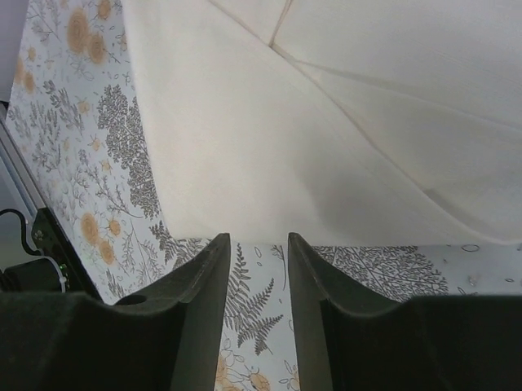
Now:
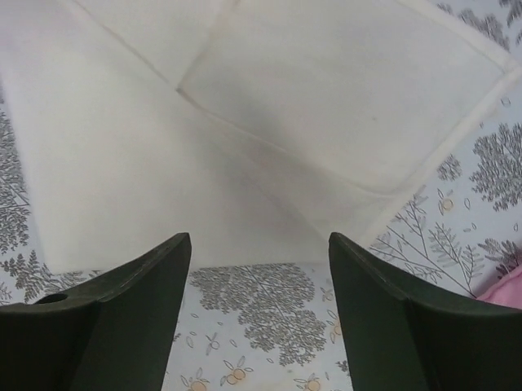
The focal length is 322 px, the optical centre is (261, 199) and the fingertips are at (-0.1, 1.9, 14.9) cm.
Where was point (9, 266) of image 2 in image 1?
[154, 231]
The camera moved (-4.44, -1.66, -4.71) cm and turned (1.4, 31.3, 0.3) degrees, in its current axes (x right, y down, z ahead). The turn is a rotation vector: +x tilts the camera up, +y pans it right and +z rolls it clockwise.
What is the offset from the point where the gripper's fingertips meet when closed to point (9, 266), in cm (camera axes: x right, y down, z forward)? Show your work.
In image 1: (154, 231)
Lens distortion: small
With the camera's turn undone = (154, 231) rotated by (-1.4, -31.3, -0.3) degrees = (-119, 258)
Disparity in x = -119 - 9 = -128 px
Pixels from centre = -119 - 261 = -380 px
Depth = (focal length × move right - pixels from centre × move ahead) / disparity = (322 × (-4.44) - (-380) × (-4.71)) / (-128) = (-1429.68 - 1789.8) / (-128) = -3219.48 / (-128) = 25.2 cm
Right of the camera ≈ -20.0 cm
Down from the camera ≈ 5.4 cm
From the fingertips = (right, down, depth) - fingertips = (-20.0, 5.4, 25.2) - (-0.1, 1.9, 14.9) = (-19.9, 3.5, 10.3) cm
Would closing now pinch that exact spot? no
